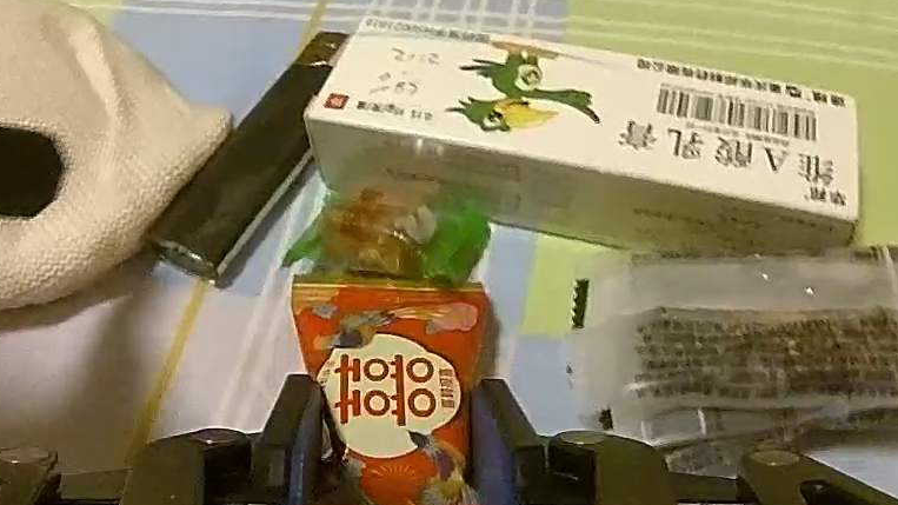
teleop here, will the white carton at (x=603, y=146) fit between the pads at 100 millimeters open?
yes
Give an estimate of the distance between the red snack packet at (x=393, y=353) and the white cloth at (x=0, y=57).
Estimated: 125 millimeters.
